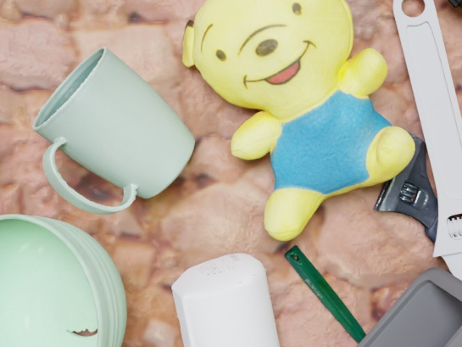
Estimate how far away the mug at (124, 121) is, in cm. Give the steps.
Edge pixels: (58, 85), (163, 191)
Physical span ≈ 11.4 cm
Apparent span = √((163 − 58)² + (191 − 85)²) = 149 px
Focal length ≈ 780 px
Distance = focal length × physical span / apparent span = 780 × 11.4 / 149 = 59.7 cm
